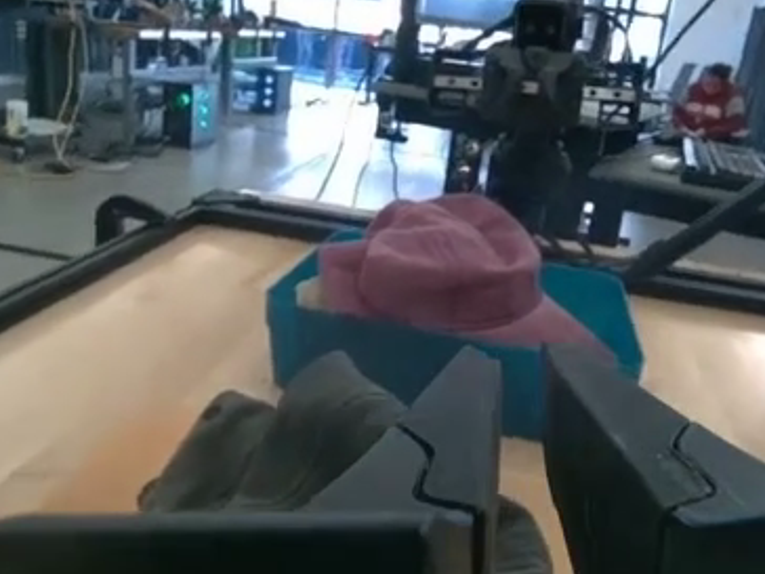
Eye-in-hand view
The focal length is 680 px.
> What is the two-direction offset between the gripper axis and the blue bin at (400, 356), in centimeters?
left: 4 and down: 16
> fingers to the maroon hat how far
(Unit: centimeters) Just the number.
32
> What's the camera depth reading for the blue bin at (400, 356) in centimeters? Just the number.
44
